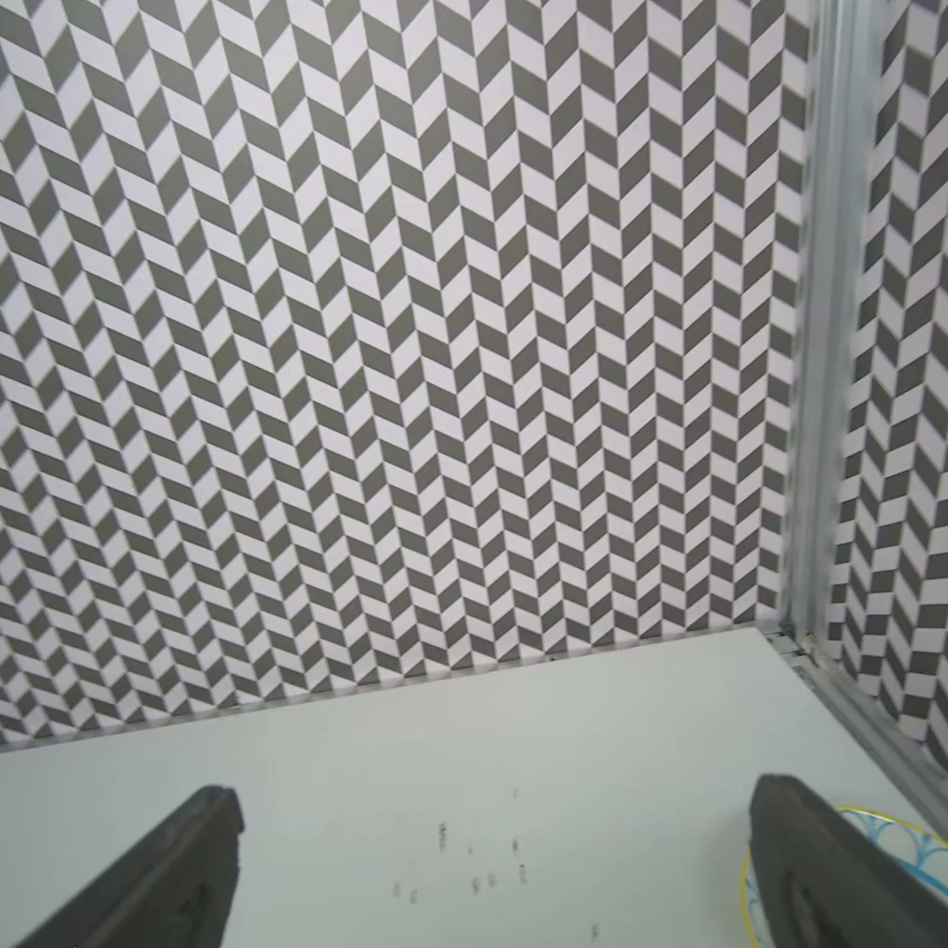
- How far would my fingertips travel in a straight line to get to the patterned bowl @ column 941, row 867? Tell me briefly.
- 30.0 centimeters, roughly.
